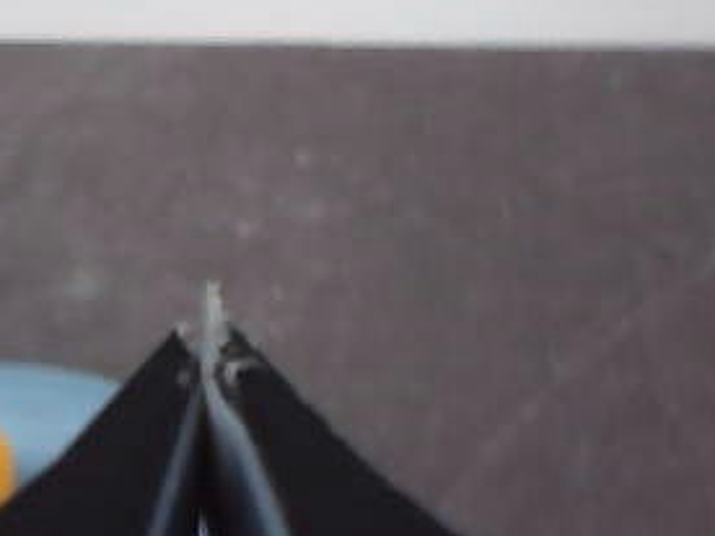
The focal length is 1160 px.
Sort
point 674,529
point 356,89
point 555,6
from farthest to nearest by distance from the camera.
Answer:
point 555,6, point 356,89, point 674,529

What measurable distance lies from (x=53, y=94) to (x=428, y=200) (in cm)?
27.0

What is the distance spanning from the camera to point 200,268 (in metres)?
0.53

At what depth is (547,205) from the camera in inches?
22.94

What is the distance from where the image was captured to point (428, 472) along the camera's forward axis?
1.339 feet

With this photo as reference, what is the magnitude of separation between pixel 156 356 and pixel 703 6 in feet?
2.35

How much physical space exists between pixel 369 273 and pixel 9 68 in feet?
1.19

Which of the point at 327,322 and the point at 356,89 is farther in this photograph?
the point at 356,89

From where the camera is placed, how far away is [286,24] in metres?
0.79

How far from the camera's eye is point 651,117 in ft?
2.22

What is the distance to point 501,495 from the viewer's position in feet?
1.31

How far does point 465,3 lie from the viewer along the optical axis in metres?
0.78

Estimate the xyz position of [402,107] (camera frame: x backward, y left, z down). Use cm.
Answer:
(-69.3, -2.7, -9.5)

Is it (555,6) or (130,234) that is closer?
(130,234)

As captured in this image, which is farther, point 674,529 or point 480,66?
point 480,66

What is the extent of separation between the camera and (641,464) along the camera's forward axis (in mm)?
415

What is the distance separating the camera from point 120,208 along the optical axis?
0.58 m

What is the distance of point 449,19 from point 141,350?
403 millimetres

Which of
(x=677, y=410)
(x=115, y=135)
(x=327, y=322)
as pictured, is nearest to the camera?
(x=677, y=410)

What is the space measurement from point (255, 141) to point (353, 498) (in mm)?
566

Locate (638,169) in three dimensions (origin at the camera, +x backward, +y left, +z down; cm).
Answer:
(-61.8, -14.2, -5.1)

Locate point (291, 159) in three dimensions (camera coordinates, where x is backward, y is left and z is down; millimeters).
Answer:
(-630, 35, -58)

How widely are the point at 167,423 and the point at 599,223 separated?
0.48m
